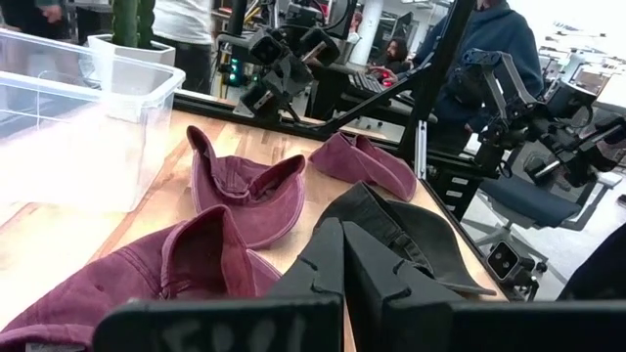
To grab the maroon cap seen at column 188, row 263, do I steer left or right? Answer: left
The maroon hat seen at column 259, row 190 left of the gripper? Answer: yes
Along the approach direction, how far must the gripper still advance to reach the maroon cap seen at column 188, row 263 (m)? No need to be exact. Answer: 0.14 metres
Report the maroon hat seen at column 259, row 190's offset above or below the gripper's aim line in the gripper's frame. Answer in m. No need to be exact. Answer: 0.12 metres down
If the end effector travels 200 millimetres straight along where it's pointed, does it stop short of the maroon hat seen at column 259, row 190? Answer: yes
